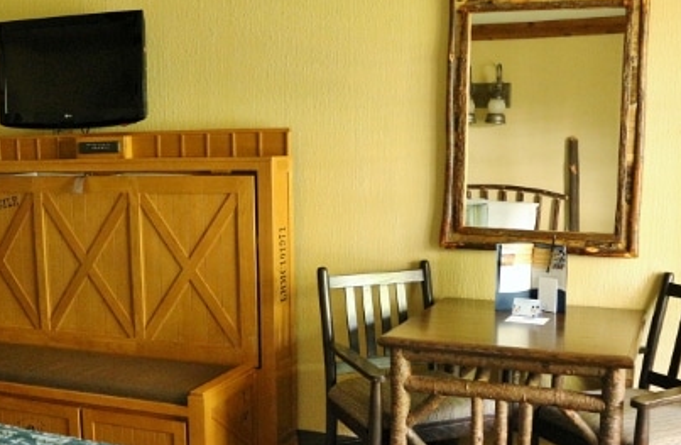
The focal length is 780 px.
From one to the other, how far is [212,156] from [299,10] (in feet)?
2.46

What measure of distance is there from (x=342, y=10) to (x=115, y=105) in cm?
115

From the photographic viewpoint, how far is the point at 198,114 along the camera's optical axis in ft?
12.0

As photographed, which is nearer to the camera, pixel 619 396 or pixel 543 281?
pixel 619 396

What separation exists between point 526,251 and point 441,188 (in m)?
0.51

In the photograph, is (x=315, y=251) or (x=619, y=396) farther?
(x=315, y=251)

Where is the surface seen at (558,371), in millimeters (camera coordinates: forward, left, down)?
(2452, -676, 463)

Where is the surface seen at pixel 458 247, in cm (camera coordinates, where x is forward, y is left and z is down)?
(330, -49, 11)

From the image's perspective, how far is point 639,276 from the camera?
3086mm

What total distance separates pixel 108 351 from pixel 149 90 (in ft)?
4.09

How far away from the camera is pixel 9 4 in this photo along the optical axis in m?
3.95

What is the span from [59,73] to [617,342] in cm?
275

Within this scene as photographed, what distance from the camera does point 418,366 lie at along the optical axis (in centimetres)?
310

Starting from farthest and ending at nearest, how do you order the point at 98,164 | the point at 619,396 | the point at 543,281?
the point at 98,164 → the point at 543,281 → the point at 619,396

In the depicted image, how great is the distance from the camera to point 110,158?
355cm

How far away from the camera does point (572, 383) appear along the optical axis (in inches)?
125

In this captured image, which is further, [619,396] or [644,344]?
[644,344]

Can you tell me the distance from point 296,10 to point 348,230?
3.24ft

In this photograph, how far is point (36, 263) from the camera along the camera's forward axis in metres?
3.65

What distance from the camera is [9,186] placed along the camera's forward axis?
3.66 metres

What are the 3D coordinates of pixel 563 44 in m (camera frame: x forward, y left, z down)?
(3.13, -0.86, -0.69)

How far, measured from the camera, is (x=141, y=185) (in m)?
3.44

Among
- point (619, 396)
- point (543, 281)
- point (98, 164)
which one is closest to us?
point (619, 396)
